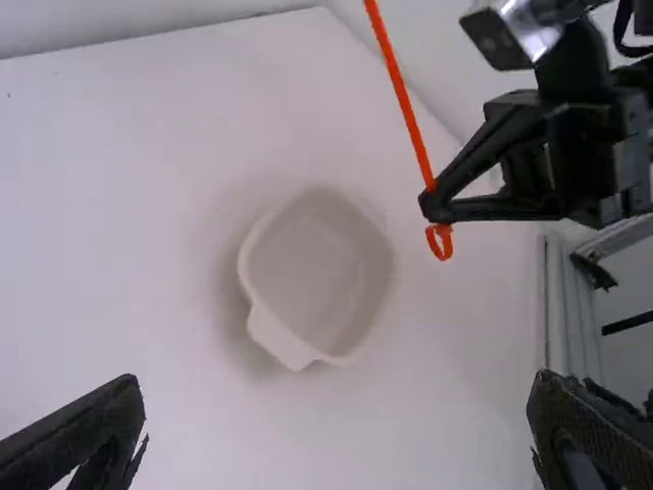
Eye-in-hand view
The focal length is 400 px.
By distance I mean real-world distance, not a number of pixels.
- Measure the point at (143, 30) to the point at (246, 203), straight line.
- 25.6 cm
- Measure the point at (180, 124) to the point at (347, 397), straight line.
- 32.0 cm
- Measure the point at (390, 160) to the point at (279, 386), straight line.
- 42.7 cm
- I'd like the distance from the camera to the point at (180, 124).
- 41.2 cm
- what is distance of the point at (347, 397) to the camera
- 36.0 cm
